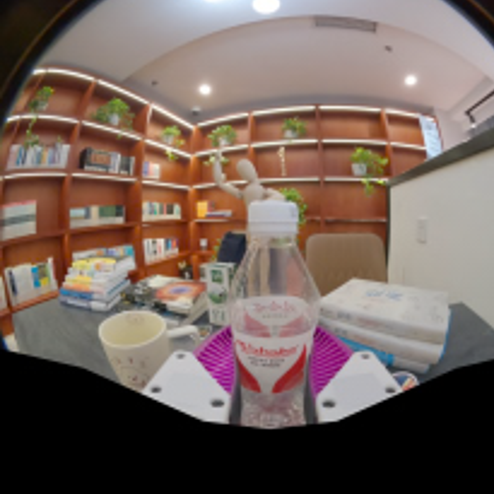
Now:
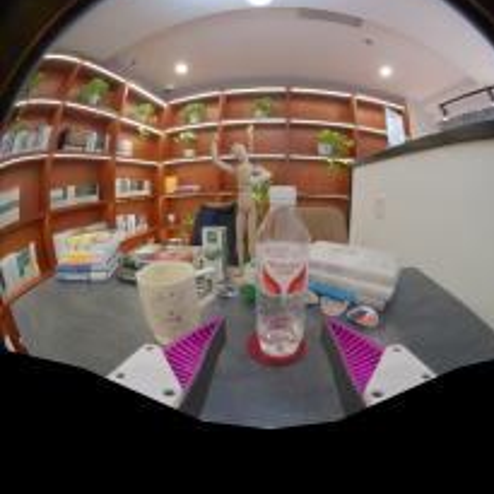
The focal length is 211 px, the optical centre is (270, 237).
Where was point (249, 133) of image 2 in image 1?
[280, 155]
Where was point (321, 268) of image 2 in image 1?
[353, 321]
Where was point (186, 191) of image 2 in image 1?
[218, 216]
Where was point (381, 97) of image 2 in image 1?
[410, 109]
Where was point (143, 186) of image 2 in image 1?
[173, 210]
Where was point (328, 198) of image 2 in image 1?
[366, 222]
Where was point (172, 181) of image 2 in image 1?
[203, 206]
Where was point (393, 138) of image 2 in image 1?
[432, 152]
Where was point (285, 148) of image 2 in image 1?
[318, 169]
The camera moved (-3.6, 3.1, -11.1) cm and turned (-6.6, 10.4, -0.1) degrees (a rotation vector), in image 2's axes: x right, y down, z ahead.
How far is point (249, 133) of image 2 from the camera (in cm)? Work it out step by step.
Same point in image 1: (280, 155)
Lens distortion: too large to triangulate
Depth: about 220.5 cm
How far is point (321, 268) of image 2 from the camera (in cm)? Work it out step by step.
Same point in image 1: (353, 321)
Lens distortion: too large to triangulate
Depth: about 44.3 cm
